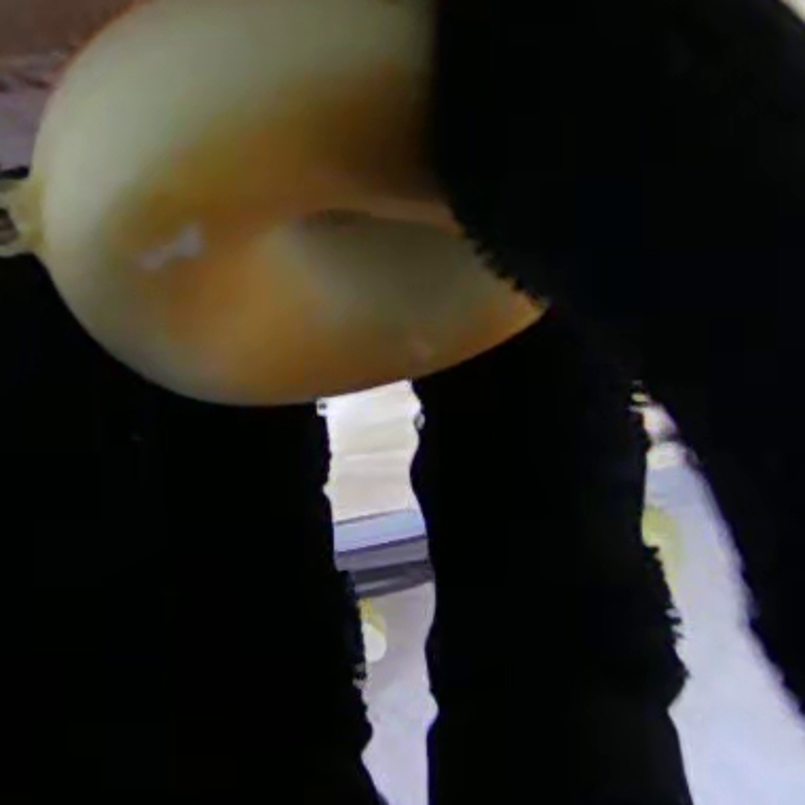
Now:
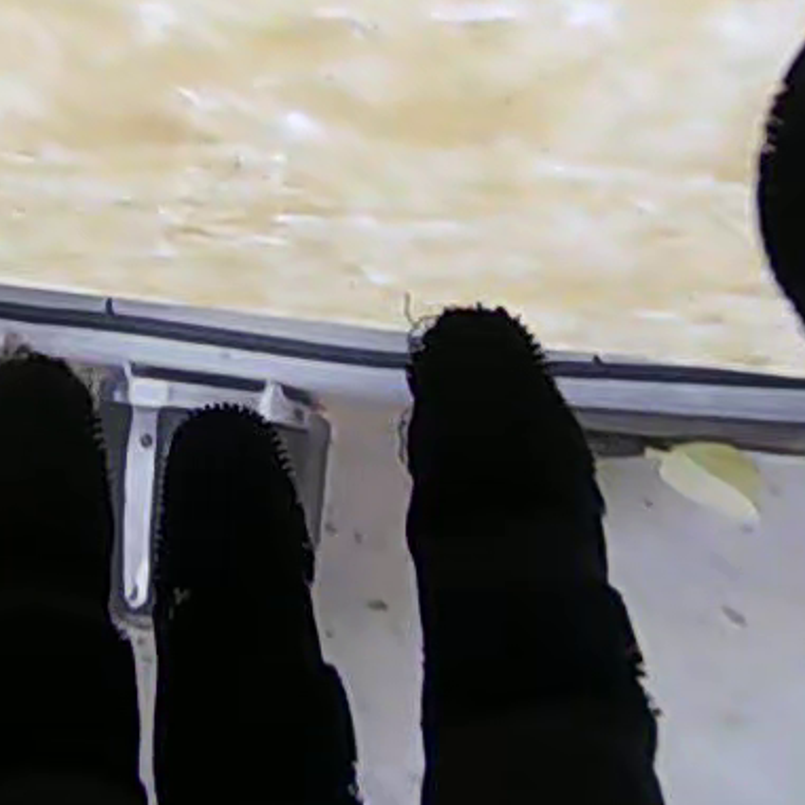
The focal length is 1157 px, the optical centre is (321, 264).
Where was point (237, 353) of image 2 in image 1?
hidden
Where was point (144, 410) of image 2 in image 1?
out of view
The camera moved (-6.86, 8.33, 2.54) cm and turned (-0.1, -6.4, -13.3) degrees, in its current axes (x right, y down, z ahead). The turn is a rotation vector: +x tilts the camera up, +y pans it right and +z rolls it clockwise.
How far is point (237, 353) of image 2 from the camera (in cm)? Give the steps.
Same point in image 1: hidden, so can't triangulate
Depth by eye: about 51.2 cm
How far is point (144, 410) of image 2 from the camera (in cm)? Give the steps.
Same point in image 1: out of view, so can't triangulate
Depth by eye: about 51.0 cm
